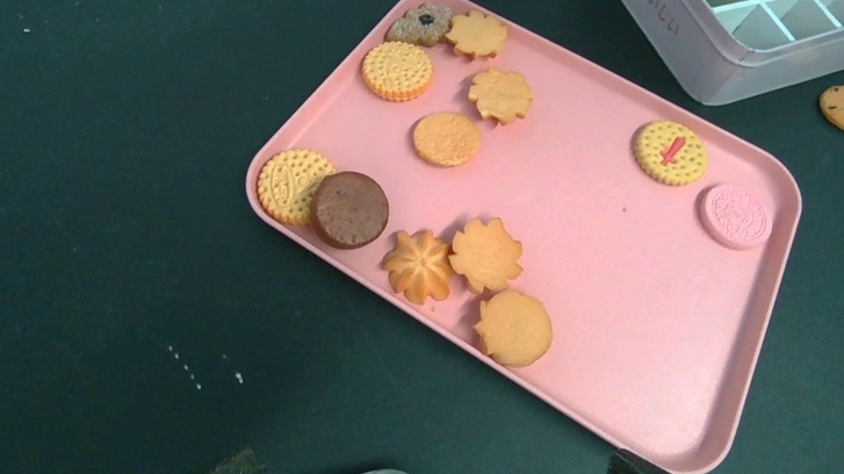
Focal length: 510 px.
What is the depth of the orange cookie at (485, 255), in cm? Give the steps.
True span ≈ 3.8 cm
Edge pixels: (463, 228), (507, 280)
Apparent span = √((507 − 463)² + (280 − 228)²) = 68 px
Distance = focal length × true span / apparent span = 510 × 3.8 / 68 = 28.5 cm
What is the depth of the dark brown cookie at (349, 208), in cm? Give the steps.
True span ≈ 4.4 cm
Edge pixels: (349, 171), (349, 248)
Apparent span = 248 − 171 = 77 px
Distance = focal length × true span / apparent span = 510 × 4.4 / 77 = 29.1 cm
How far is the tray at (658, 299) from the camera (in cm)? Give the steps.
True span ≈ 30.6 cm
Edge pixels: (329, 76), (760, 342)
Apparent span = √((760 − 329)² + (342 − 76)²) = 506 px
Distance = focal length × true span / apparent span = 510 × 30.6 / 506 = 30.8 cm
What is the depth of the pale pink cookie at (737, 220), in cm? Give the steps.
True span ≈ 4.4 cm
Edge pixels: (708, 191), (760, 243)
Apparent span = √((760 − 708)² + (243 − 191)²) = 74 px
Distance = focal length × true span / apparent span = 510 × 4.4 / 74 = 30.3 cm
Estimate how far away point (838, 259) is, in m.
0.318
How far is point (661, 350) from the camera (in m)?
0.283
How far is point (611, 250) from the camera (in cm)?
30.7
